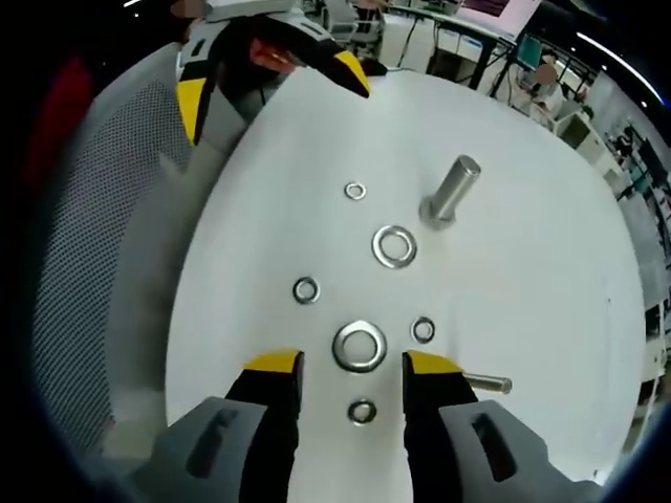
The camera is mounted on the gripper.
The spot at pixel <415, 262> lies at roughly 16 centimetres from the camera.
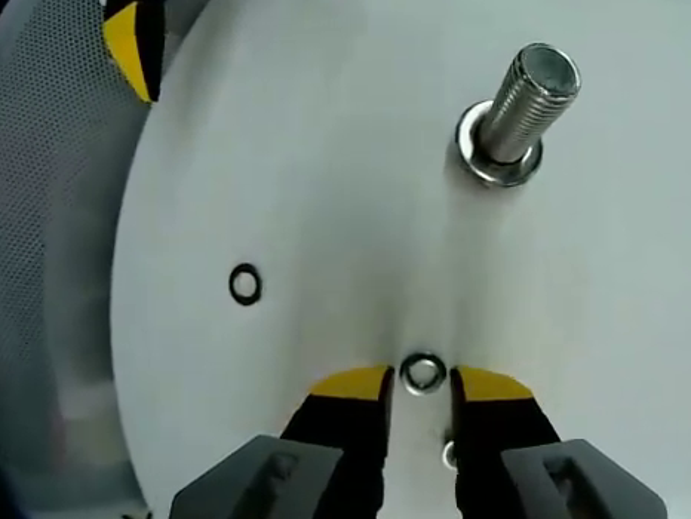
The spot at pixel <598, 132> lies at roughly 11 centimetres from the camera.
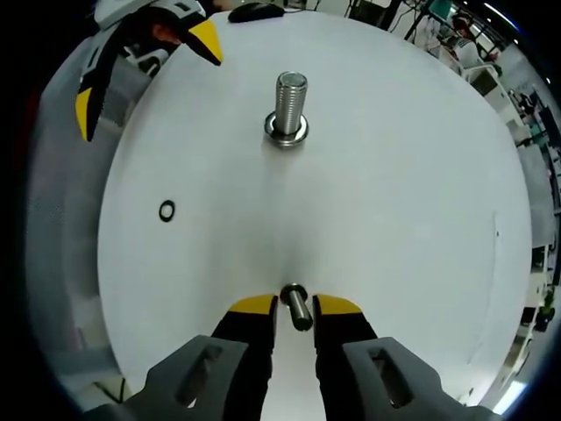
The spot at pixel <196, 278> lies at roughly 13 centimetres from the camera.
